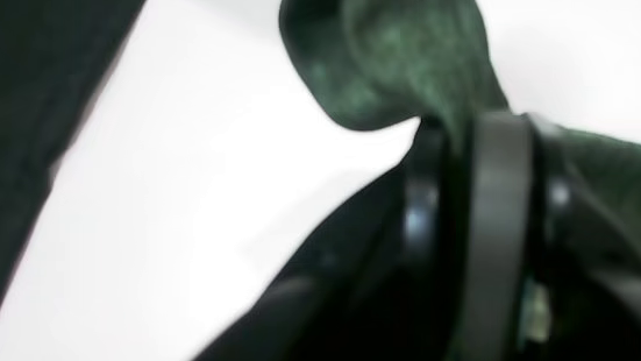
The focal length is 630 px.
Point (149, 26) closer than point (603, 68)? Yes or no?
No

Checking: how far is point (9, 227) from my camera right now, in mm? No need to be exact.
224

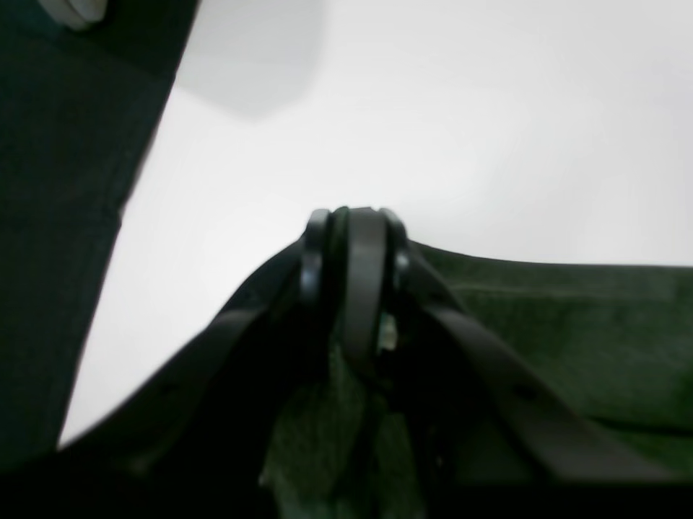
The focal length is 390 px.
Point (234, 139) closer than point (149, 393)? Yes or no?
No

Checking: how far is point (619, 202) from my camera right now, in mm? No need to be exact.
179

